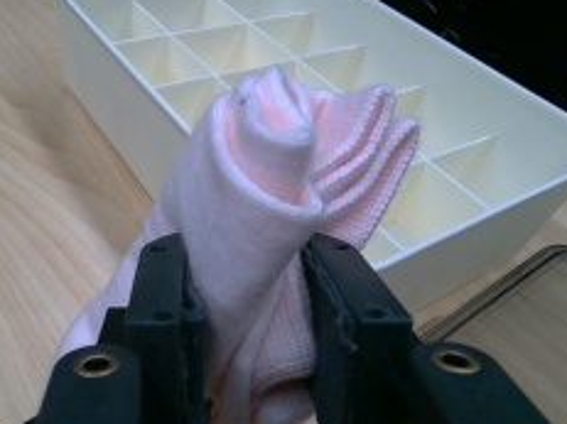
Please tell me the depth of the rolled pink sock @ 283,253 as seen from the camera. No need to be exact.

approximately 0.08 meters

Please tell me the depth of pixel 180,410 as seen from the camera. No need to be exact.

approximately 0.07 meters

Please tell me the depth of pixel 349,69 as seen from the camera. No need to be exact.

approximately 0.40 meters

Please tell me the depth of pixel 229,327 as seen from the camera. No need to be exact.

approximately 0.09 meters

